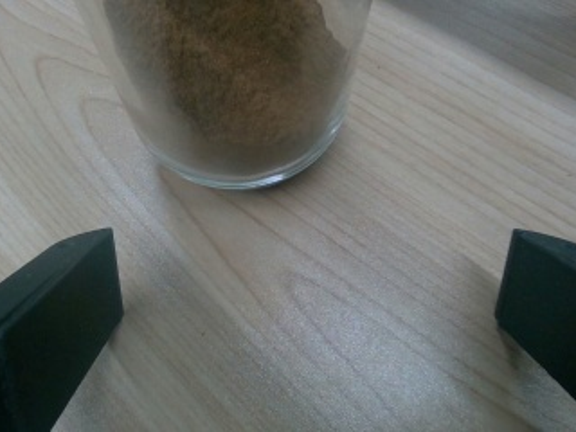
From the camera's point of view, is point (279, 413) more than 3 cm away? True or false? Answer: True.
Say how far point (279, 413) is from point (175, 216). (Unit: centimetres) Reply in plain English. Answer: Around 4.4 cm, point to point.
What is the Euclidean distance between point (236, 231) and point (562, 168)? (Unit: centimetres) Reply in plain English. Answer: My estimate is 7.4 cm.
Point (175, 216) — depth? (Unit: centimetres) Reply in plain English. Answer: 8.4 cm.
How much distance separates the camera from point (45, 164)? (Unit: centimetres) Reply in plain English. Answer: It's 8.9 cm away.
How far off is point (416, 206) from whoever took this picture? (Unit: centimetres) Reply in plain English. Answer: 8.5 cm.
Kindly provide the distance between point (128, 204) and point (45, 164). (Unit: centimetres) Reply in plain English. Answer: My estimate is 2.4 cm.
